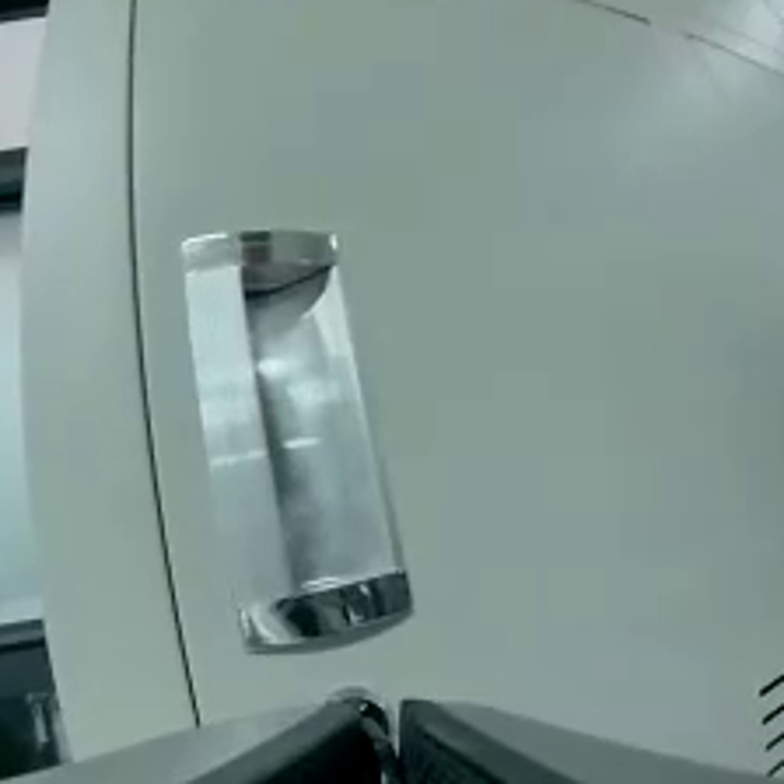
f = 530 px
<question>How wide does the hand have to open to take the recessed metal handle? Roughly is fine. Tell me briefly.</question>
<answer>About 4 centimetres, judging by the image.</answer>
